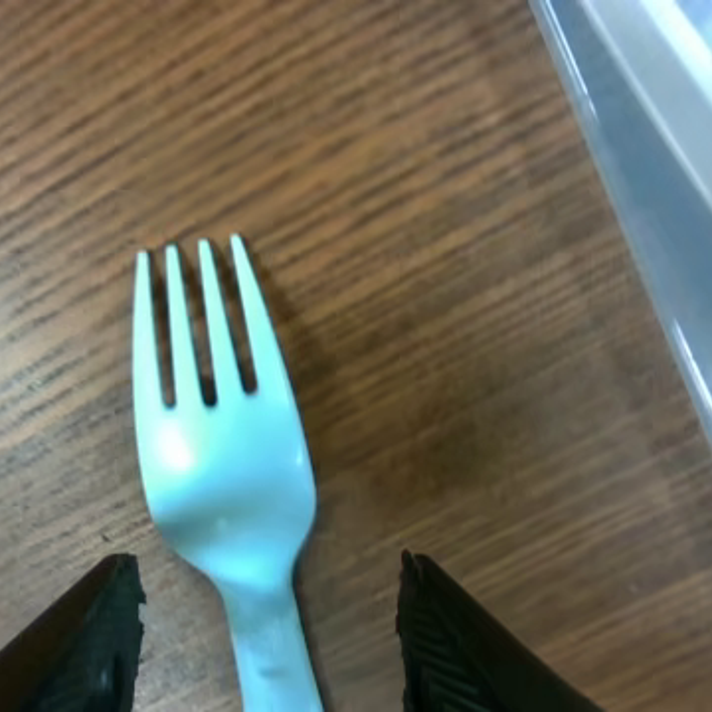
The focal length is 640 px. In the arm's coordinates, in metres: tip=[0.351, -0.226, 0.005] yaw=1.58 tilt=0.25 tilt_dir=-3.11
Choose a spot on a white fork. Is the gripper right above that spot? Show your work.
White fork: at (222, 453)
Where the gripper would land: (268, 554)
Error right in the image ≈ -0.008 m
Error up in the image ≈ 0.017 m
Image right, in the arm's axes = (cos(yaw), sin(yaw)) = (cos(1.58), sin(1.58)) = (-0.009, 1.000)
Image up, in the arm's axes = (-sin(yaw), cos(yaw)) = (-1.000, -0.009)
Move = error right × image right + error up × image up = -0.008 × (-0.009, 1.000) + 0.017 × (-1.000, -0.009) = (-0.017, -0.008) m
Goal = tip + move = (0.351, -0.226) + (-0.017, -0.008) = (0.334, -0.234) m
Distance to move = √((-0.017)² + (-0.008)²) = 0.019 m
Lined up (within 0.02 m)? 0.019 < 0.02, so yes
